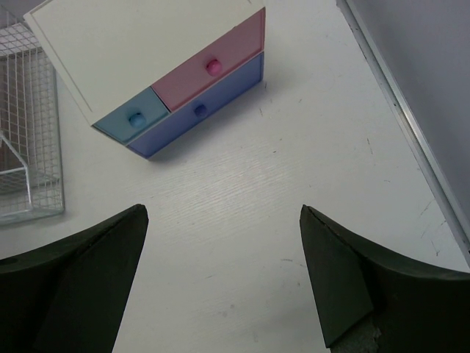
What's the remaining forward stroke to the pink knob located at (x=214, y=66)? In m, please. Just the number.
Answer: 0.24
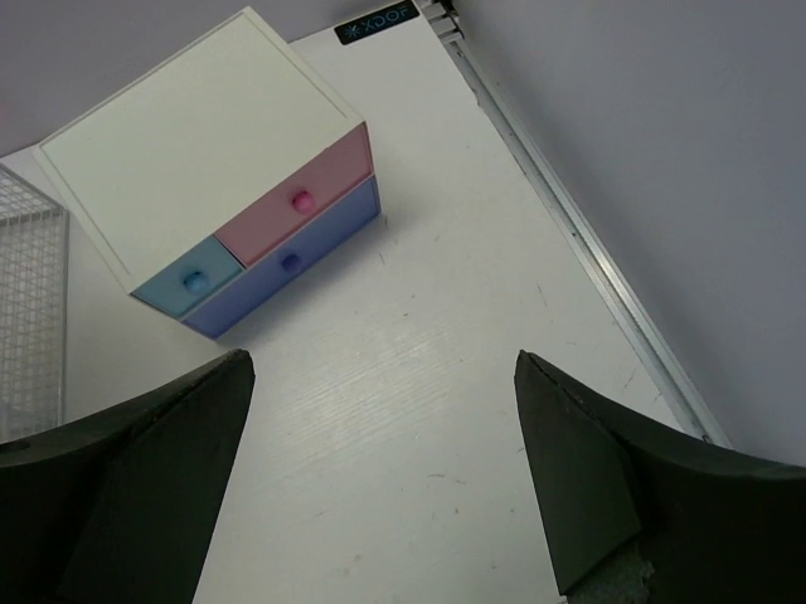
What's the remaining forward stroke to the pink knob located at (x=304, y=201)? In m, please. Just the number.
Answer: 0.26
